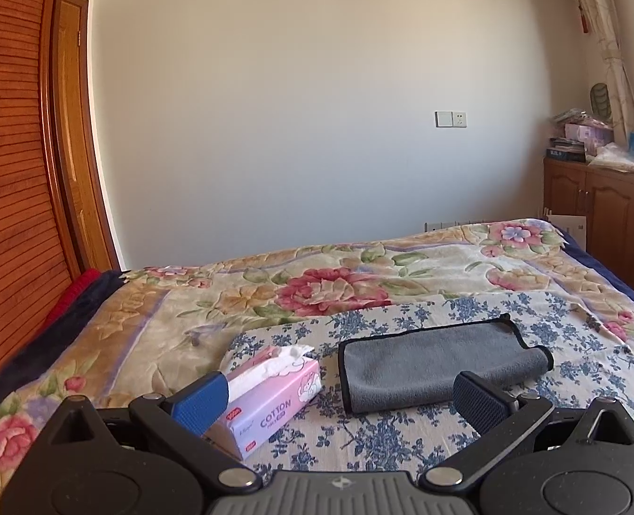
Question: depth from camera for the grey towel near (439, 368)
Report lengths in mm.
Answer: 417 millimetres

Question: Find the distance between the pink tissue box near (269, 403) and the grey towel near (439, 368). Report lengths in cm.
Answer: 22 centimetres

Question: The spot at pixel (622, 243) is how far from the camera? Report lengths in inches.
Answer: 40 inches

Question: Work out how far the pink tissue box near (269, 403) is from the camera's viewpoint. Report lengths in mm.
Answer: 342 millimetres

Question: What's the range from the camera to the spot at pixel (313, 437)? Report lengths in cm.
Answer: 34 centimetres

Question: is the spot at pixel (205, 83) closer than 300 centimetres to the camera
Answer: yes

